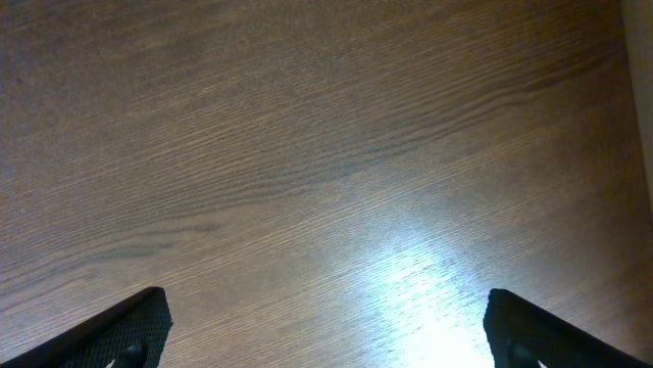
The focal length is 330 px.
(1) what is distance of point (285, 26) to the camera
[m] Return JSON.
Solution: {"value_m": 0.235}
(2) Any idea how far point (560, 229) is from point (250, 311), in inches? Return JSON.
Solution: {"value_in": 11.2}
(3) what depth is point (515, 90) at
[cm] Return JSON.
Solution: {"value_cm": 27.0}
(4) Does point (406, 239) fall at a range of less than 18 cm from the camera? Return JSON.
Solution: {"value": false}
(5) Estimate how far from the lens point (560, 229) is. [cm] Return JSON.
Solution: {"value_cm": 29.9}
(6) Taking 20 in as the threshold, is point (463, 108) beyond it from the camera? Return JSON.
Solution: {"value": false}
